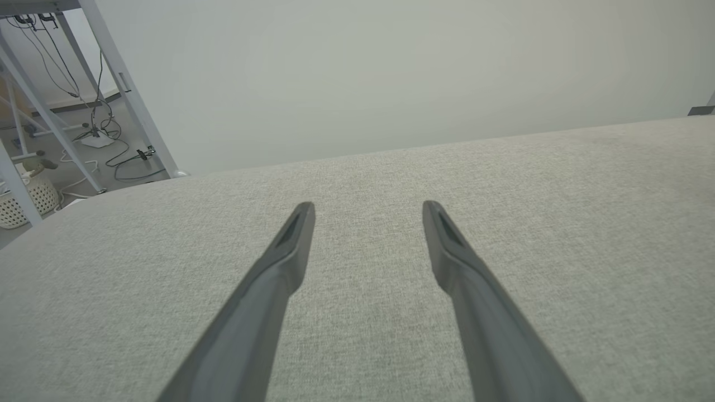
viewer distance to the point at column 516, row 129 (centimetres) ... 57
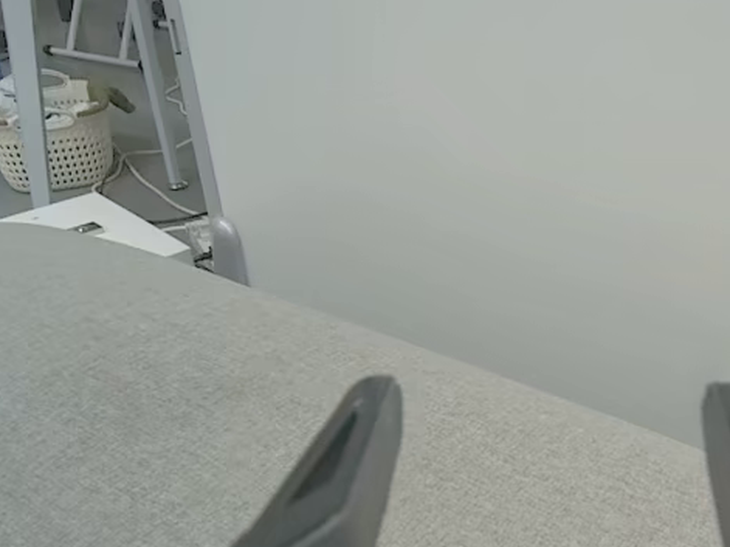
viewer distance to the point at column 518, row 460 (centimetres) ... 38
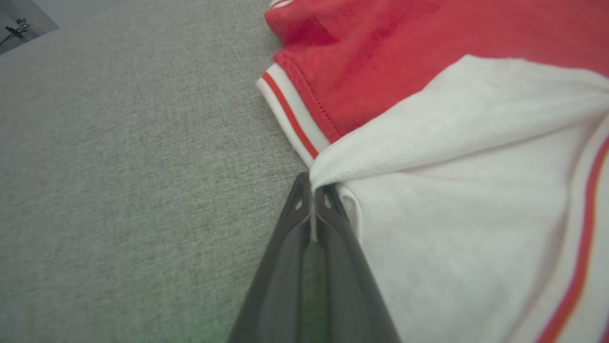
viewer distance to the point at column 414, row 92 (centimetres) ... 10
